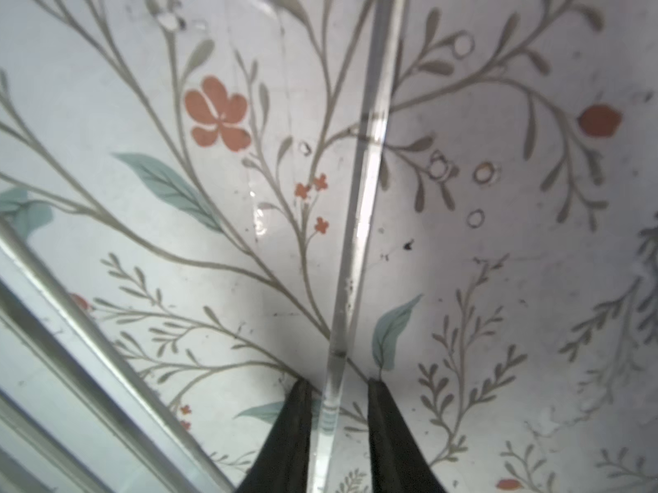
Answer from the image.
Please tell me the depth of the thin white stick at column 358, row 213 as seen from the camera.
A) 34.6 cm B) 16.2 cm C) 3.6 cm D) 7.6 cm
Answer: D)
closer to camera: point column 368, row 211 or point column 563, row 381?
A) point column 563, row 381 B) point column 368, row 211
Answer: B)
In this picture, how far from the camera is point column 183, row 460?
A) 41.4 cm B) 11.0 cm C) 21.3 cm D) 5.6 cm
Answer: B)
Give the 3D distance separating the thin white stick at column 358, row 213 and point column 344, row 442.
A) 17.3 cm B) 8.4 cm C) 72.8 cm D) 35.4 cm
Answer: B)
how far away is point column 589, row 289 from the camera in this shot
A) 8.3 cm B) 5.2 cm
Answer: A)
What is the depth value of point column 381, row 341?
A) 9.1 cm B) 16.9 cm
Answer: A)
